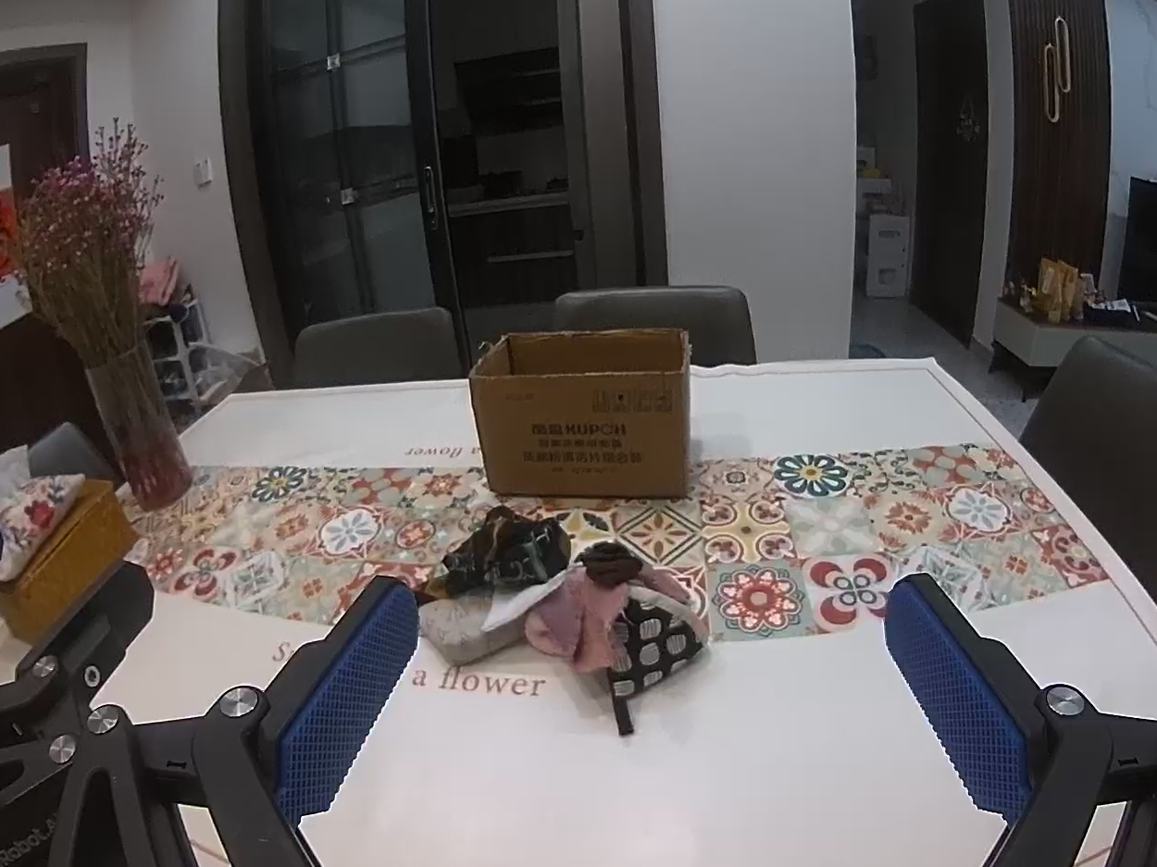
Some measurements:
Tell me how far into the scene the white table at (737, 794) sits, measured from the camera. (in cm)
I'd say 32 centimetres.
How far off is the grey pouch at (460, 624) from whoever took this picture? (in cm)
Roughly 44 centimetres.
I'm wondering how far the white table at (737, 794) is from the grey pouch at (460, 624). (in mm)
About 264 millimetres.
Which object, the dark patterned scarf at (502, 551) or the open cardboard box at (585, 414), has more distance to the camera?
The open cardboard box, it's more distant.
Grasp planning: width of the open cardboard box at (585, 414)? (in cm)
Close to 23 centimetres.
